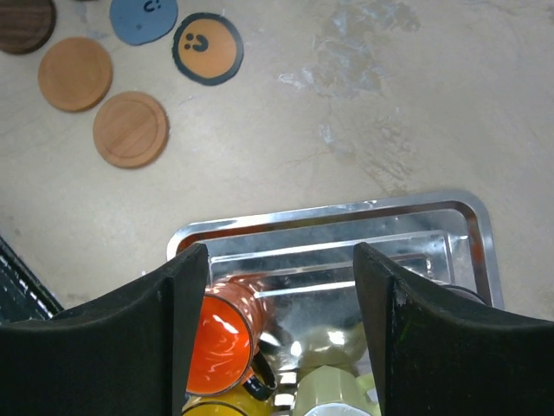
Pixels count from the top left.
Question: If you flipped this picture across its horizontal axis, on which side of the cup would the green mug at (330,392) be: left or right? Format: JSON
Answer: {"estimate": "right"}

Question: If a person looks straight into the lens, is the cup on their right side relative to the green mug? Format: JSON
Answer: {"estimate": "yes"}

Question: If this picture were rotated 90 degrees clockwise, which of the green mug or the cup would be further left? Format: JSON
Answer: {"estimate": "the green mug"}

